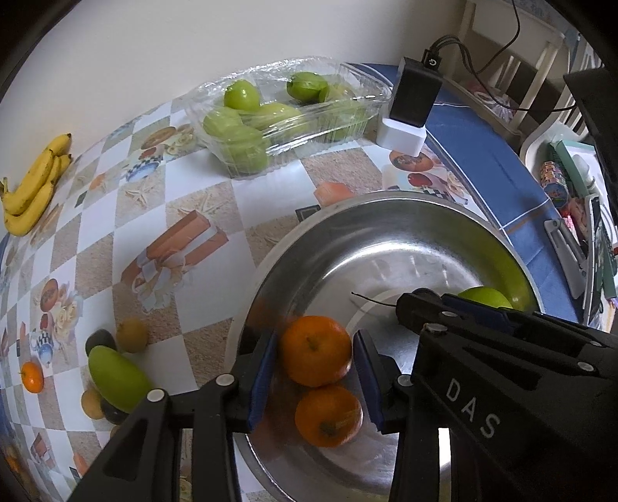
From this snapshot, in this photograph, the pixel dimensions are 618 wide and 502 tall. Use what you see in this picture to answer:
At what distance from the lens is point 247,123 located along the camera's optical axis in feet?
0.633

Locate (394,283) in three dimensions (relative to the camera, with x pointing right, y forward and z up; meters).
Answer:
(0.061, 0.162, -0.022)

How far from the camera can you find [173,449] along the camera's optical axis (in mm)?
47

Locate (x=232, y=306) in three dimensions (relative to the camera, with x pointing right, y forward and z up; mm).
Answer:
(-53, 155, -38)

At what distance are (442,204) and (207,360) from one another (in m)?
0.202

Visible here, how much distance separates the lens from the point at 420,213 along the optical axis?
0.162m

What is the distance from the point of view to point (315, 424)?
3.81 inches

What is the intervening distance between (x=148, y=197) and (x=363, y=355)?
23.8 centimetres

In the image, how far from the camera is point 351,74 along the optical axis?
0.805 ft

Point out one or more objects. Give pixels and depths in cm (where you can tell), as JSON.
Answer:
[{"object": "little orange", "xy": [32, 376]}, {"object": "clear plastic tray", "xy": [359, 82]}, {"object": "patterned tabletop", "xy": [192, 185], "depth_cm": 20.3}, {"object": "small yellow-brown fruit", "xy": [132, 335], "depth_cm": 12.4}, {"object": "black box", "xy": [414, 92], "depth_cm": 17.2}]

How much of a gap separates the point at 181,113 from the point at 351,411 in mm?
386

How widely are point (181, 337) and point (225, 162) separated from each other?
0.469 ft

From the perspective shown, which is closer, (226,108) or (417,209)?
(417,209)

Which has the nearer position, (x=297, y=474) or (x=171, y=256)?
(x=297, y=474)

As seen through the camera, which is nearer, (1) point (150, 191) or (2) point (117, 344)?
(2) point (117, 344)

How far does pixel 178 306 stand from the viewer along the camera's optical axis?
153 millimetres

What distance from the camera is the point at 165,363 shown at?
0.134m

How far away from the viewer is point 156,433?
0.141ft
